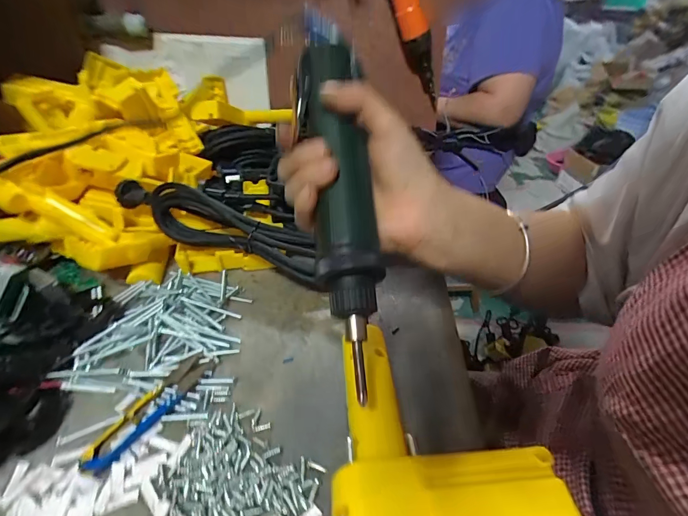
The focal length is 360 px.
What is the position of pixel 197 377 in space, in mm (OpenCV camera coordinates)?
(-116, 95, 288)

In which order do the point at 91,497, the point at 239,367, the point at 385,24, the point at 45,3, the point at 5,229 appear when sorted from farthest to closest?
the point at 385,24
the point at 45,3
the point at 5,229
the point at 239,367
the point at 91,497

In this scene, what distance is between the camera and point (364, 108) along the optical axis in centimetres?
23.1

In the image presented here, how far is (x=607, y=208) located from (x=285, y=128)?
238mm

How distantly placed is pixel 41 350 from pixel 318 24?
348mm

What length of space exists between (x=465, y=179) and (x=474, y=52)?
14.31 inches

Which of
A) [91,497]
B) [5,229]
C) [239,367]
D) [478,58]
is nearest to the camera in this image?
[91,497]

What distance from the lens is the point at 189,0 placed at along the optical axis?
2.061 ft

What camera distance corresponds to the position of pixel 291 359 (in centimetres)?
30.9

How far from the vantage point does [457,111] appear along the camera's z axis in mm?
895

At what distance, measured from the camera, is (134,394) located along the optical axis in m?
0.279

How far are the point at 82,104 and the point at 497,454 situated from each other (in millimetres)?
600

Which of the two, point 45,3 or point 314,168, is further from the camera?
point 45,3

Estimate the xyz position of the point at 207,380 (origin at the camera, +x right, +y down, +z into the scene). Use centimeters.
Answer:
(-10.8, 9.7, 28.7)

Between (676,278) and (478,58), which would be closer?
(676,278)

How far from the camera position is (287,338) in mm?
328

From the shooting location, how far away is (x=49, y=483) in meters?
0.232

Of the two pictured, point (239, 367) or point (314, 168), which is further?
point (239, 367)

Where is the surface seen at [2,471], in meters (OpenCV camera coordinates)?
(-0.221, 0.139, 0.236)

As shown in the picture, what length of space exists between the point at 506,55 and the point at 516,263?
1002mm

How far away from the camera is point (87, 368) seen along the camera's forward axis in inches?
11.79

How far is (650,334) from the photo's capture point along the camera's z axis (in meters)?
0.200

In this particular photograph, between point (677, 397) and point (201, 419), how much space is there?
0.285 meters
